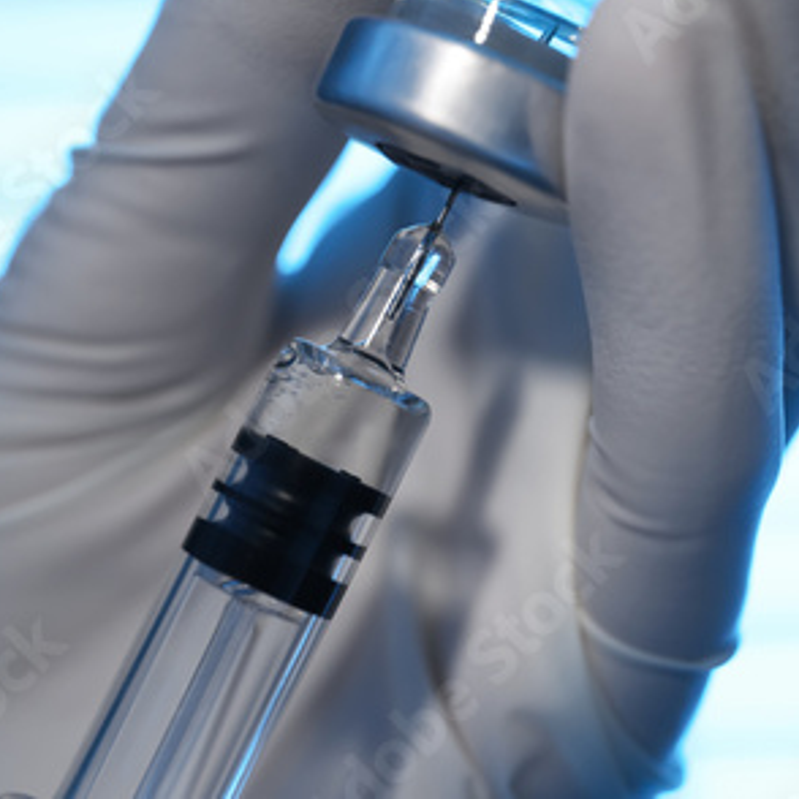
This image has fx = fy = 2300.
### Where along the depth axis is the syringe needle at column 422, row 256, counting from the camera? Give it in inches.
6.1in.

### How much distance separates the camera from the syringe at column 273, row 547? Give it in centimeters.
15.0cm.

